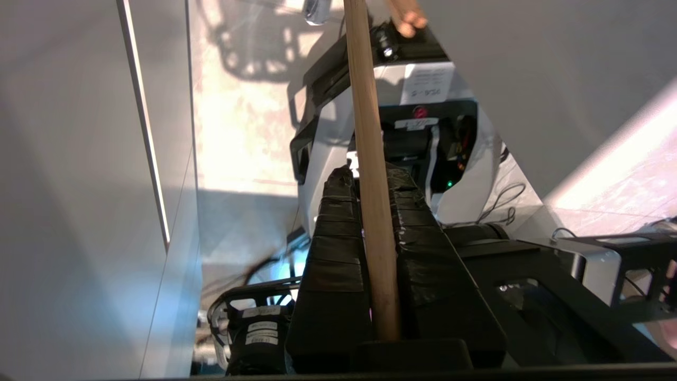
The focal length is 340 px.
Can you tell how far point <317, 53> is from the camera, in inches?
Looks like 35.5 inches.

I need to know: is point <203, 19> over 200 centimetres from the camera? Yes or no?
no

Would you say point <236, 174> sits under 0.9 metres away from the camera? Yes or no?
no

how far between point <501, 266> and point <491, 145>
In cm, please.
They're about 48.3 centimetres apart.

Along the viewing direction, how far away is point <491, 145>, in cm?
It's roughly 86.8 centimetres from the lens.

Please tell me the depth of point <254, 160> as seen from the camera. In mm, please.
Close to 1136 millimetres.

